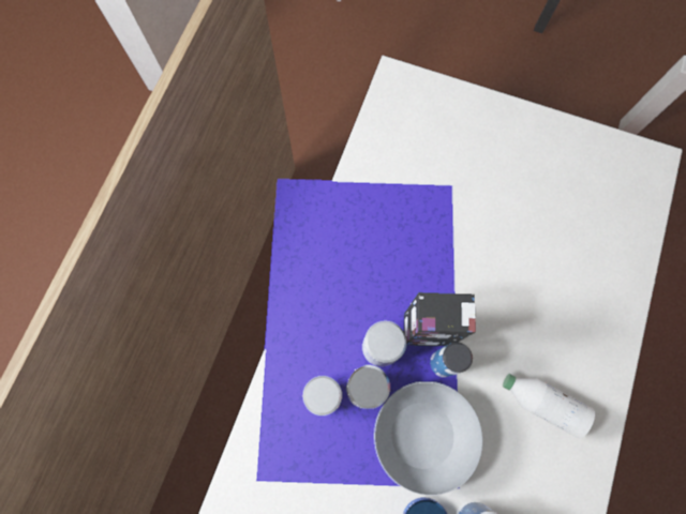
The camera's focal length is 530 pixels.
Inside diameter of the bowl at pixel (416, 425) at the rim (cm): 18.9
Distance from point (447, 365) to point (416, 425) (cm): 16.9
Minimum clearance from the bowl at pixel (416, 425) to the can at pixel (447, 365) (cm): 2.0
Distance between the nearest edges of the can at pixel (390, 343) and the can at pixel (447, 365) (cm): 6.2
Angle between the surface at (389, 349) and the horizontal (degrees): 0
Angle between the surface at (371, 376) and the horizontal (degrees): 0
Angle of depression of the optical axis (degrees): 74
